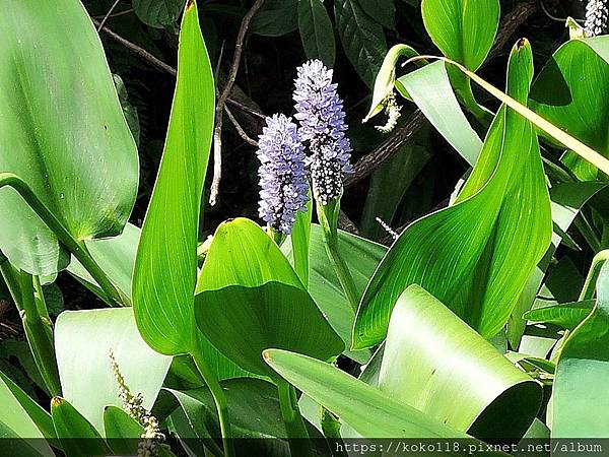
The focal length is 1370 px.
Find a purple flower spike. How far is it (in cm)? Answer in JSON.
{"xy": [323, 129], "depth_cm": 83.7}
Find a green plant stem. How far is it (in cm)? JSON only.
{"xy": [39, 333], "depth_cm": 91.9}
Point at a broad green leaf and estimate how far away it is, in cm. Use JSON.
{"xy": [475, 233], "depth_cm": 81.2}
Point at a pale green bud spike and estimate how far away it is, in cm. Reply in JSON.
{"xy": [387, 78], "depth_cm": 92.7}
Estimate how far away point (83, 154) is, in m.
0.890
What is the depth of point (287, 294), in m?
0.777
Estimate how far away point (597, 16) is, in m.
1.007
